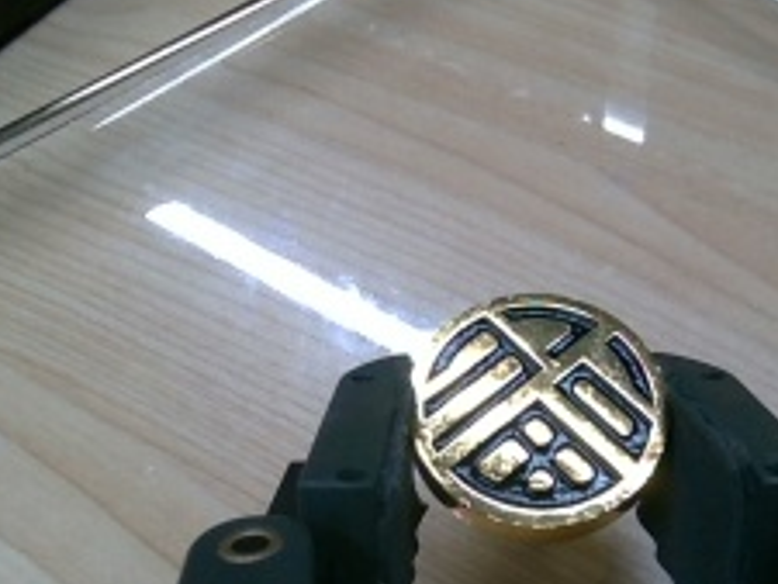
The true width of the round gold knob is 29 millimeters.
